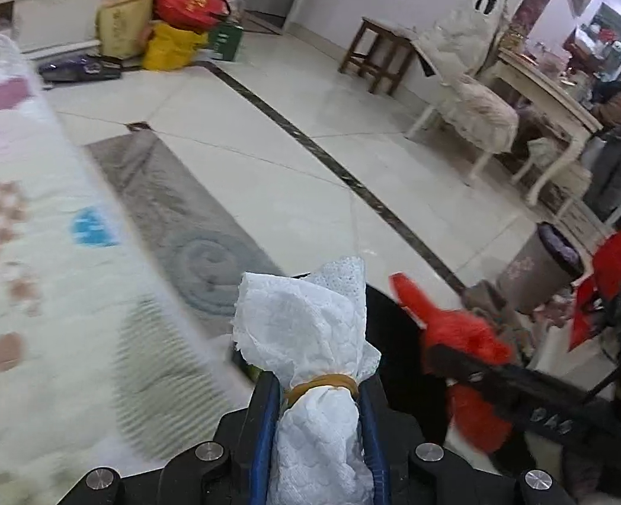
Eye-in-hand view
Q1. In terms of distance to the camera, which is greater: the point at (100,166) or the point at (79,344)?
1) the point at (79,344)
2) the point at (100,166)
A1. 2)

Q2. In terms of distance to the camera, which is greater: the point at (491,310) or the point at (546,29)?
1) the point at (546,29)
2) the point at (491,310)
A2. 1)

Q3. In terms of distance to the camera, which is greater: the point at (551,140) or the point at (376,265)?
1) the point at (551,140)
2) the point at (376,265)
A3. 1)

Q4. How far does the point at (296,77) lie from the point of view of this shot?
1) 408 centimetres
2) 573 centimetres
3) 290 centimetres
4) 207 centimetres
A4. 4)

